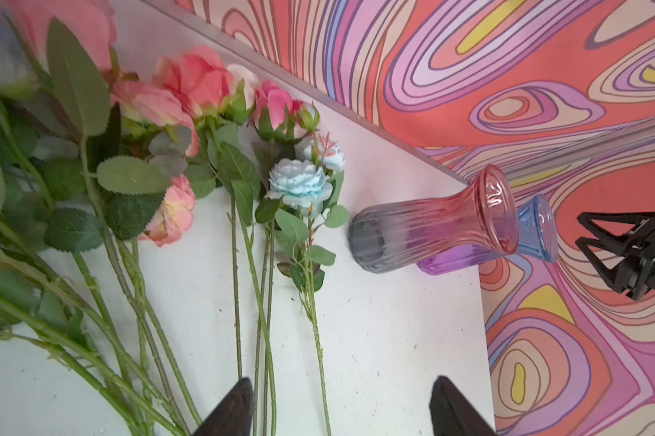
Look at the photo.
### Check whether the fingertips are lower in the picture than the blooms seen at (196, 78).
Yes.

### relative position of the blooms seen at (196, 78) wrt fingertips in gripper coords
0.133 m to the left / 0.099 m up / 0.236 m forward.

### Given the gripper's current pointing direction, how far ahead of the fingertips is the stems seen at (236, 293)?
0.181 m.

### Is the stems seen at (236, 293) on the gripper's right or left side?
Left.

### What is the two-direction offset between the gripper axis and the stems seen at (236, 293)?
0.110 m to the left / 0.094 m down.

